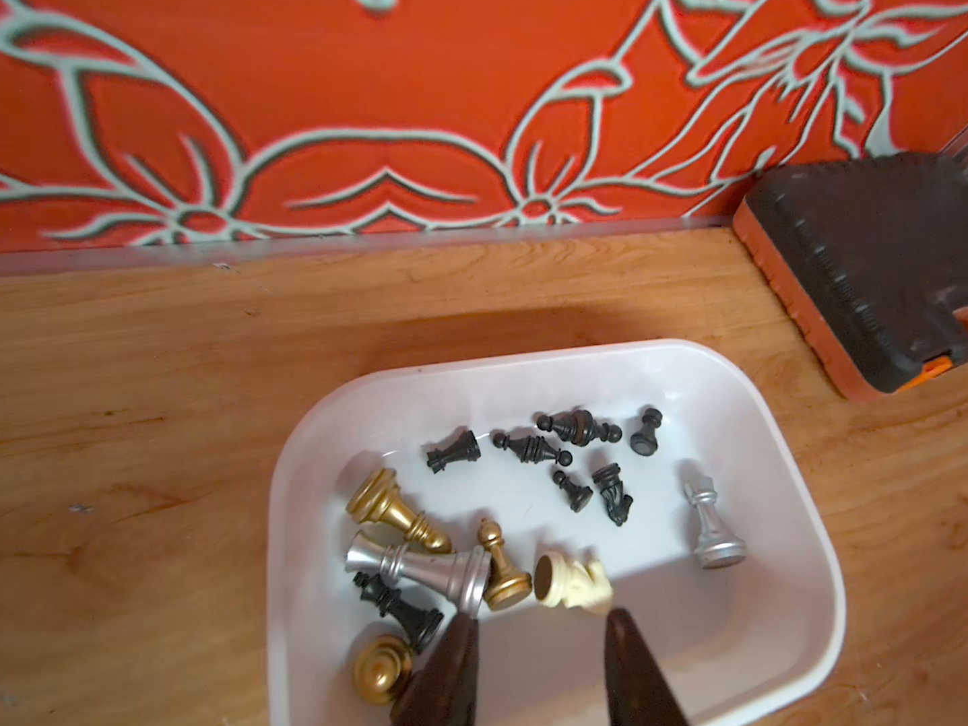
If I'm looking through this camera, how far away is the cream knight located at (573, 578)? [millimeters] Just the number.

231

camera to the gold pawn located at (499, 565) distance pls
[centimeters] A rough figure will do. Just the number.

22

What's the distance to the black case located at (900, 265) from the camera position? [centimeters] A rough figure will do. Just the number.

36

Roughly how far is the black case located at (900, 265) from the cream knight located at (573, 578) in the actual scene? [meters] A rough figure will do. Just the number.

0.35

